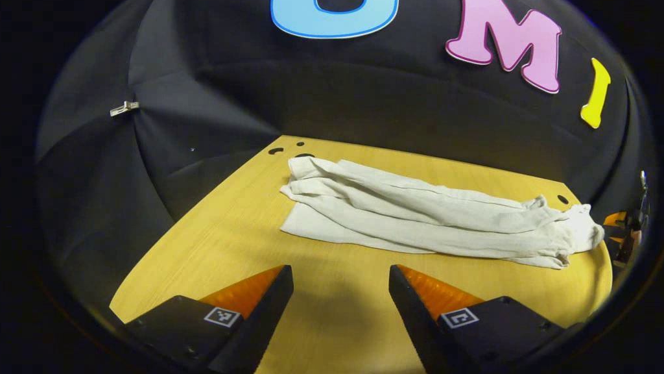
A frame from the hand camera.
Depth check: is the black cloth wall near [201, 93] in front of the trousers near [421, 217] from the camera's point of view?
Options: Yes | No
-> No
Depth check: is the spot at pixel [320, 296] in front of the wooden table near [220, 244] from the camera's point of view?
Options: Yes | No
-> Yes
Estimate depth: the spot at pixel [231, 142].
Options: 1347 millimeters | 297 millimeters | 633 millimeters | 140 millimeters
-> 633 millimeters
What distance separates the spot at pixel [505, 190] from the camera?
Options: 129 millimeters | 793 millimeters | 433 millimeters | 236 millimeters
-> 433 millimeters
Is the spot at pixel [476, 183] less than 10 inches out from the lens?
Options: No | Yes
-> No
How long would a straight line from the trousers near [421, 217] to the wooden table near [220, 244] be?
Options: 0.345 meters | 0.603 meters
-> 0.345 meters
